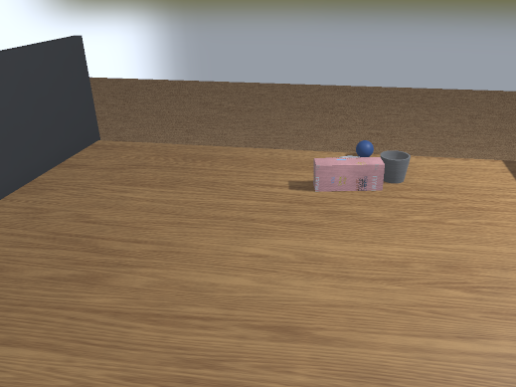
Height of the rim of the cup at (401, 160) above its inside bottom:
5.9 cm
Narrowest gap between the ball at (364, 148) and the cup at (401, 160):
11.3 cm
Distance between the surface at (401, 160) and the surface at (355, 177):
12.3 cm
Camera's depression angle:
24 deg
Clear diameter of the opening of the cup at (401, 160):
6.5 cm
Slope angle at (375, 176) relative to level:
90 deg
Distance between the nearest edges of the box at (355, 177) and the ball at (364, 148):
15.9 cm
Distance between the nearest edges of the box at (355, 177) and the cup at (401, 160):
0.9 cm
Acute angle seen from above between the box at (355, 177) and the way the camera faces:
89 deg
